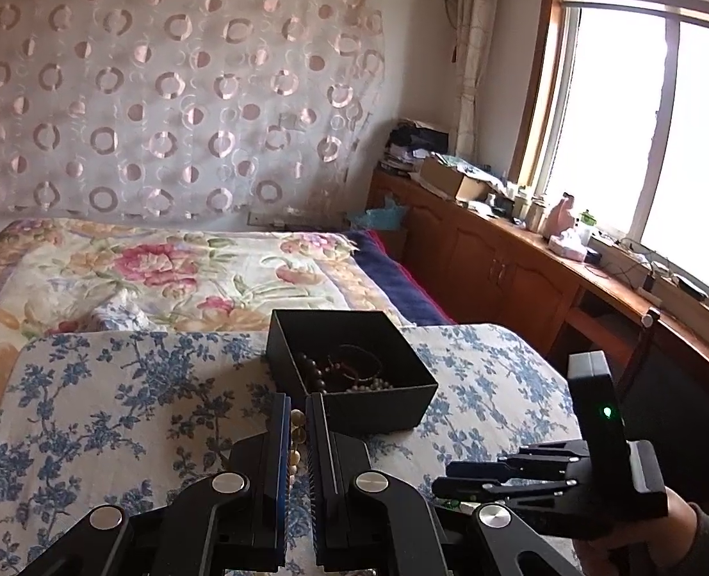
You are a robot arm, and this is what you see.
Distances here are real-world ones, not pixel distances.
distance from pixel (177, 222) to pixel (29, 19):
1.47 m
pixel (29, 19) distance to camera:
1.08 m
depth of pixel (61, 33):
1.22 m
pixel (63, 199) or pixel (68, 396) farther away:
Pixel (63, 199)
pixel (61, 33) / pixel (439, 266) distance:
2.28 m
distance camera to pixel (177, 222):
2.01 m
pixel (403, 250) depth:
2.19 m
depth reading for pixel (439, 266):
1.97 m
